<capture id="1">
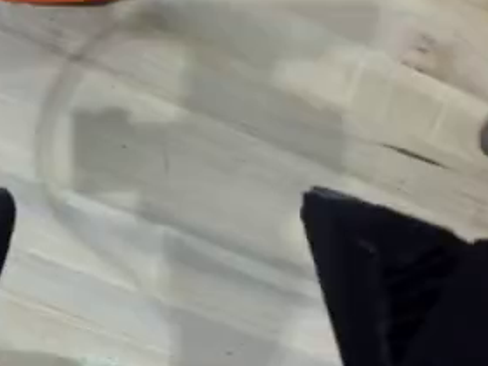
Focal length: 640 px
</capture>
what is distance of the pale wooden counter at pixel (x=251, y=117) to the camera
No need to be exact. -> 474 mm
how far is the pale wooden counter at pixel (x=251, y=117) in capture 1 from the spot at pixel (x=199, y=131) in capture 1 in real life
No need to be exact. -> 40 mm
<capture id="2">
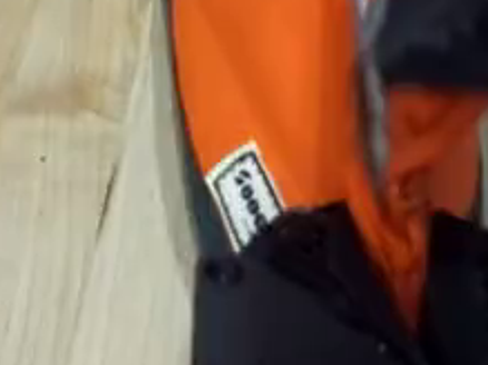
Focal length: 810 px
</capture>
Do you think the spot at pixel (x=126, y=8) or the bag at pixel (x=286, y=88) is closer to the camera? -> the bag at pixel (x=286, y=88)
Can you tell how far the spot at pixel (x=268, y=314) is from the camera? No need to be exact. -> 148 mm
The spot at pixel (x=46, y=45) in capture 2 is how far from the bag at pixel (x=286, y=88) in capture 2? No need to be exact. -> 153 mm
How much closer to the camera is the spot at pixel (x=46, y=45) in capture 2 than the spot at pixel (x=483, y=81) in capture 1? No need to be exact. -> 188 mm
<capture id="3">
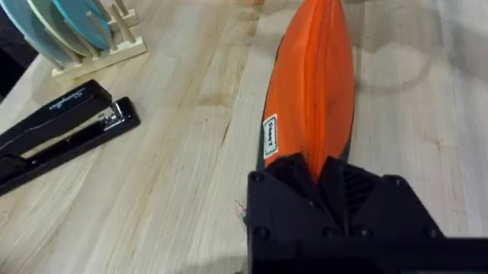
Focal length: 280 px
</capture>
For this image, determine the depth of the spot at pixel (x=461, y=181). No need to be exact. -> 248 mm
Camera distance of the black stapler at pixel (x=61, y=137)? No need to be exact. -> 308 mm
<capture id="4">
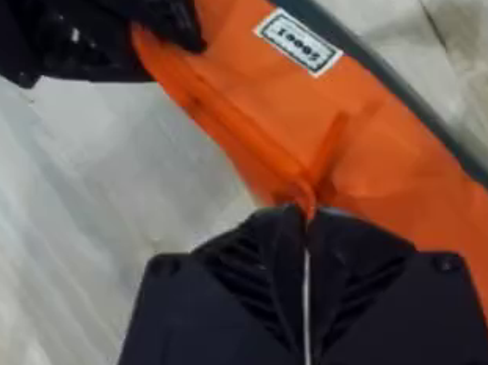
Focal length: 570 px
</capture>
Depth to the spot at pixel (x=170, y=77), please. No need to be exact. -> 230 mm
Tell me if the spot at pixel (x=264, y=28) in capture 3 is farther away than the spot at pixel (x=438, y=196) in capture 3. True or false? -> true
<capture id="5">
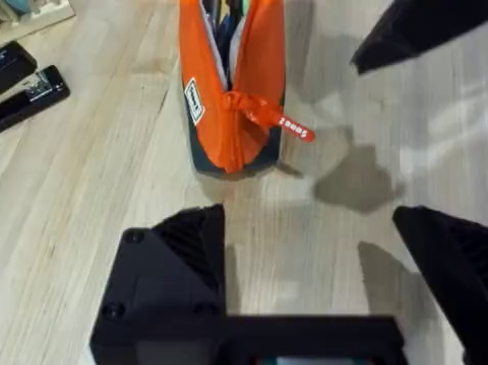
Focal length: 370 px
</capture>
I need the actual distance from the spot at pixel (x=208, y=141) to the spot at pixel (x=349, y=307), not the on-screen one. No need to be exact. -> 168 mm
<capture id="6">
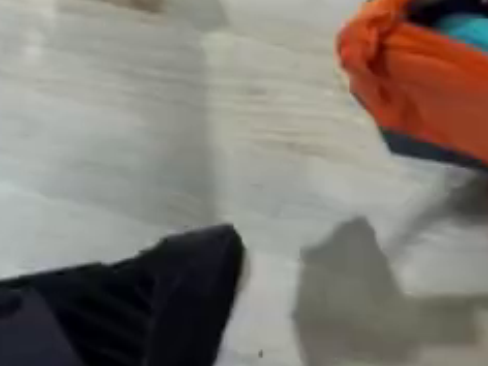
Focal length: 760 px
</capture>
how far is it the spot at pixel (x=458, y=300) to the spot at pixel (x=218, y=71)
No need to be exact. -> 147 mm
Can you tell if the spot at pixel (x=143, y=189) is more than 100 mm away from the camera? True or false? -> true
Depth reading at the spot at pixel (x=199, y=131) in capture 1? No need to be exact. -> 469 mm
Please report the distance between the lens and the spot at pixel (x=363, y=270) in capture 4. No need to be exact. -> 161 mm
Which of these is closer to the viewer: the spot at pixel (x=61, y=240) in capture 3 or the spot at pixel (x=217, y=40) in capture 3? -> the spot at pixel (x=61, y=240) in capture 3
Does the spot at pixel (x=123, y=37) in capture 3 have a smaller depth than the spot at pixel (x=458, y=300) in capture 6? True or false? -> false
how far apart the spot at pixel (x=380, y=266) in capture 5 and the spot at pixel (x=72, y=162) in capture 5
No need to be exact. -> 291 mm
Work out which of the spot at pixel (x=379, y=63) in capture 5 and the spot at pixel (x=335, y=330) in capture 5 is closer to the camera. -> the spot at pixel (x=335, y=330) in capture 5
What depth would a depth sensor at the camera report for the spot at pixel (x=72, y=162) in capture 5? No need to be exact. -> 352 mm
